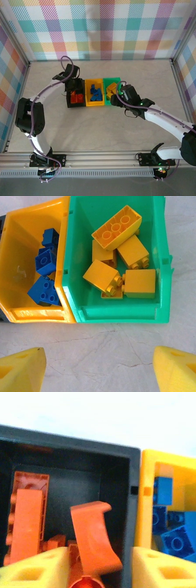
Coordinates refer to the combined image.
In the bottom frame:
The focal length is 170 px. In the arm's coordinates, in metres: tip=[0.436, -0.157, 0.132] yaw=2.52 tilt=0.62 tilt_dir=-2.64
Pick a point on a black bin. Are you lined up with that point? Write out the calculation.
Black bin: pixel (49, 443)
Spot straight below the gripper: (71, 531)
Offset right in the image ≈ -0.028 m
Offset up in the image ≈ 0.071 m
Image right, in the arm's axes = (cos(yaw), sin(yaw)) = (cos(2.52), sin(2.52)) = (-0.813, 0.582)
Image up, in the arm's axes = (-sin(yaw), cos(yaw)) = (-0.582, -0.813)
Move = offset right × image right + offset up × image up = -0.028 × (-0.813, 0.582) + 0.071 × (-0.582, -0.813) = (-0.019, -0.074) m
Goal = tip + move = (0.436, -0.157) + (-0.019, -0.074) = (0.417, -0.231) m
Length of the move = √((-0.019)² + (-0.074)²) = 0.076 m
Lined up (within 0.02 m)? 0.076 ≥ 0.02, so no
